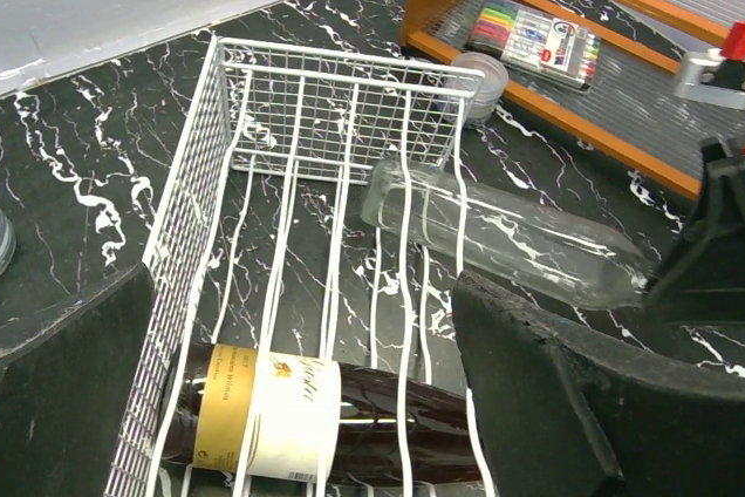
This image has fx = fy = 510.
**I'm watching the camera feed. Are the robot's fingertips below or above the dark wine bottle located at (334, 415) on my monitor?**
above

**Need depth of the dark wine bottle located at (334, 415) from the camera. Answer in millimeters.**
294 mm

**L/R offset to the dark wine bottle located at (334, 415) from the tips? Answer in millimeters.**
right: 19 mm

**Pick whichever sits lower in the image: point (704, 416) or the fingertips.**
point (704, 416)

